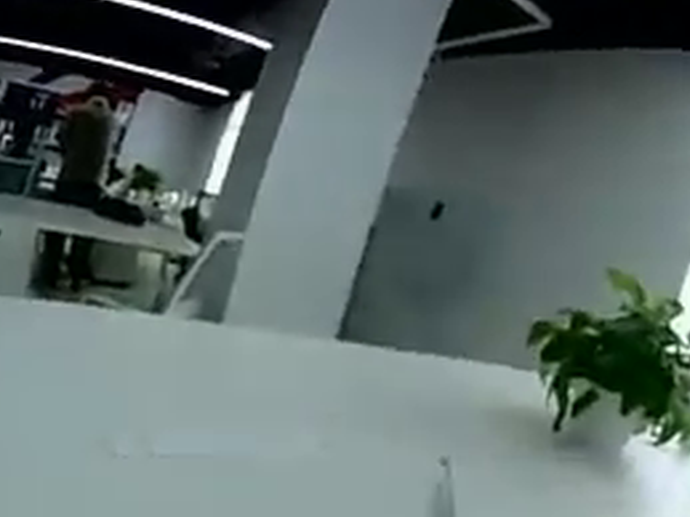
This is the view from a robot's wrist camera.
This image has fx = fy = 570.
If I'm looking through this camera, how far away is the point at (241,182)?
313 cm
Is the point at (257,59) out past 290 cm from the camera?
Yes
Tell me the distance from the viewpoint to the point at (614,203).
268 cm
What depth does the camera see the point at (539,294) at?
292 cm
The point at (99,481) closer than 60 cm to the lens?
Yes
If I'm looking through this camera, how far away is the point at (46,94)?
451 cm
